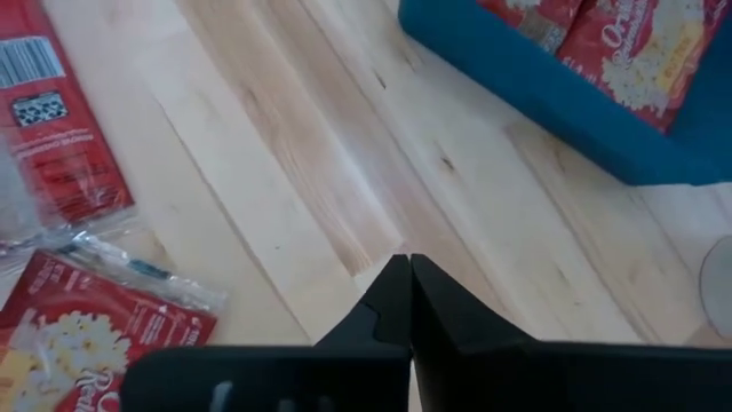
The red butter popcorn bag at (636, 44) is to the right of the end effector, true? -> Yes
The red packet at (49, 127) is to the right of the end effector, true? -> No
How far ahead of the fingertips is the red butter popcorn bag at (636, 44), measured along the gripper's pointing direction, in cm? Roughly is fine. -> 20 centimeters
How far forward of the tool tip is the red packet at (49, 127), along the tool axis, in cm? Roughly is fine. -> 12 centimeters
